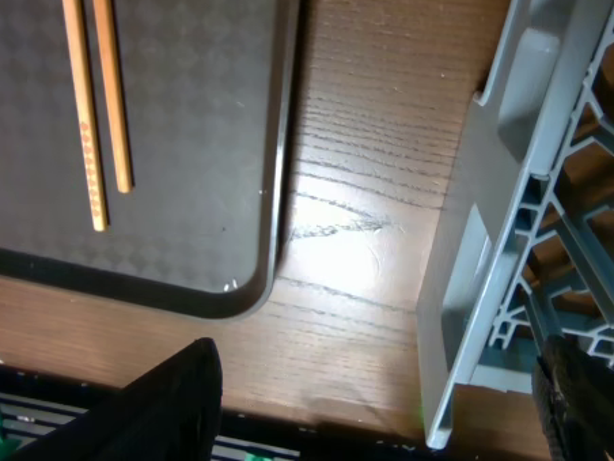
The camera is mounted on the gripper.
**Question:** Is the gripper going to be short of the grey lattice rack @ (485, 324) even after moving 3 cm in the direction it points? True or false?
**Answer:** true

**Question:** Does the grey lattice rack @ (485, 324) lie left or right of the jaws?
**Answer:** right

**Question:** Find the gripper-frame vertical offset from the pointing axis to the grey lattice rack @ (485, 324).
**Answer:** down 3.6 cm

